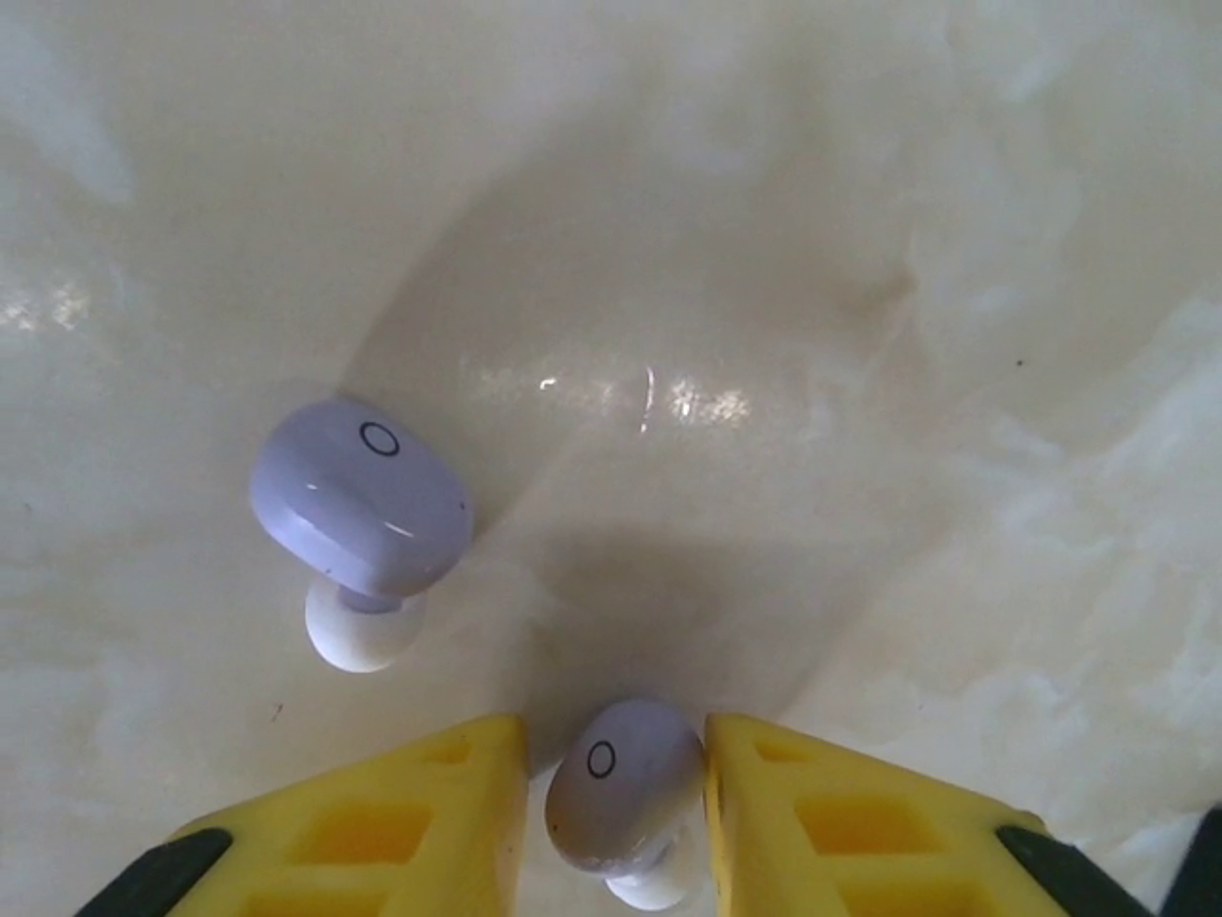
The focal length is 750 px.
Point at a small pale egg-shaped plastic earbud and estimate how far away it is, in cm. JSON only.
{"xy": [350, 491], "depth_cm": 6.7}
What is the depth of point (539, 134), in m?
0.077
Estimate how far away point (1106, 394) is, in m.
0.106
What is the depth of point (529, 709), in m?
0.092
